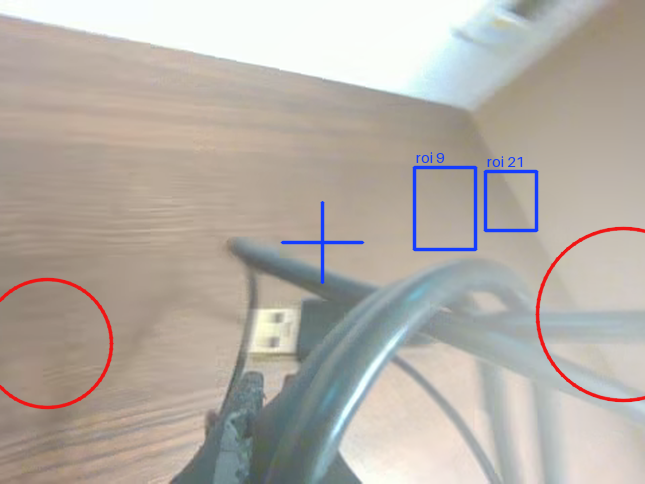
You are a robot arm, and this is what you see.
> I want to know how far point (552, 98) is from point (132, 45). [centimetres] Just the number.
71.2
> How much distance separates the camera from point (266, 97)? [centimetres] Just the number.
56.2
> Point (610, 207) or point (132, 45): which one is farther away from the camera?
point (610, 207)
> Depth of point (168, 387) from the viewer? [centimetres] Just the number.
32.9
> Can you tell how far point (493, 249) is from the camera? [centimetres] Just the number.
71.5
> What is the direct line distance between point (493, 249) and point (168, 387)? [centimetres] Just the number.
55.6
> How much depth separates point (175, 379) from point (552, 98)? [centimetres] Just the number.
48.0
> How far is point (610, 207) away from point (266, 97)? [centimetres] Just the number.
59.3
